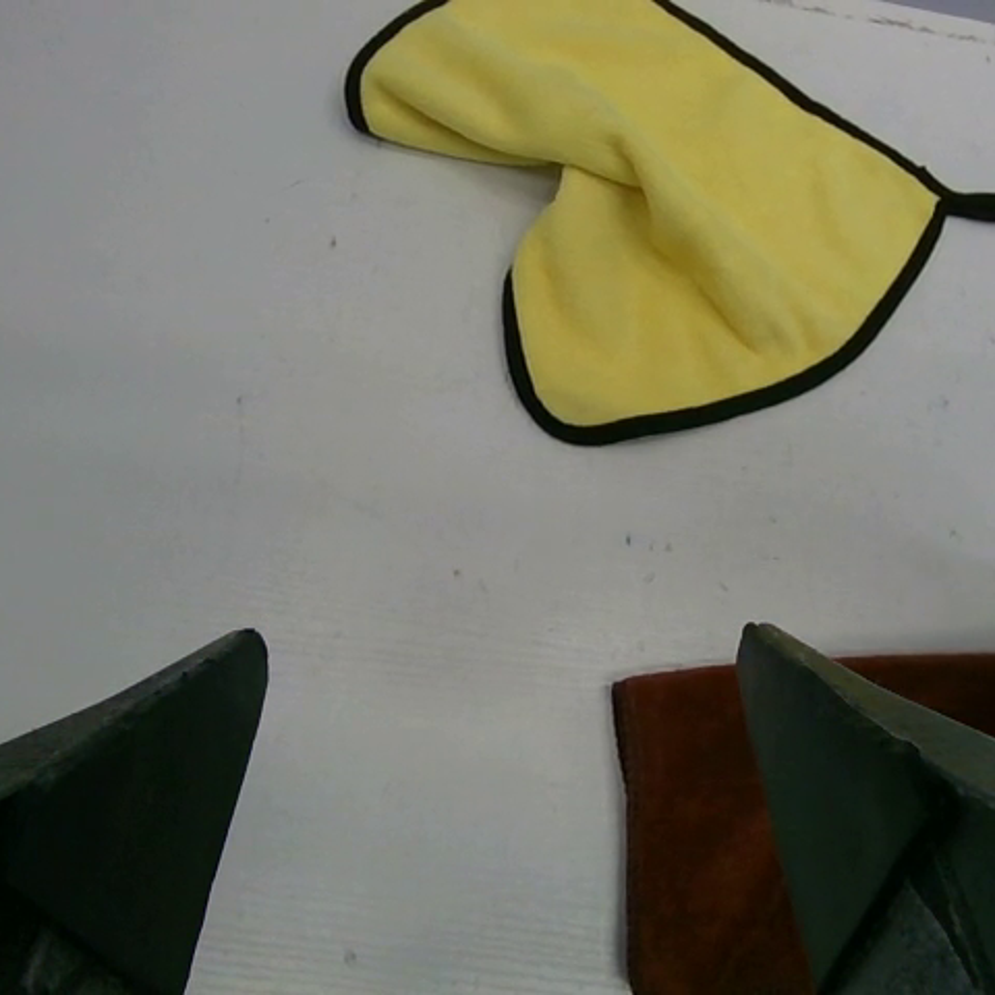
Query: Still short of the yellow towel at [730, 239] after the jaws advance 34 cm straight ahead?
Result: No.
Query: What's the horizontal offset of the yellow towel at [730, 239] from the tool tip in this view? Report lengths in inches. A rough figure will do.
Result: 4 in to the right to line up with the yellow towel at [730, 239].
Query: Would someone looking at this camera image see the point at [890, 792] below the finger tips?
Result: Yes.
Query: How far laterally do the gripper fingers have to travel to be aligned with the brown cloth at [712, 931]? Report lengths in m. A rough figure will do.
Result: 0.07 m to the right.
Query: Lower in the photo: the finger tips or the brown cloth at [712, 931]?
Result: In the photo, the brown cloth at [712, 931] appears lower than the finger tips.
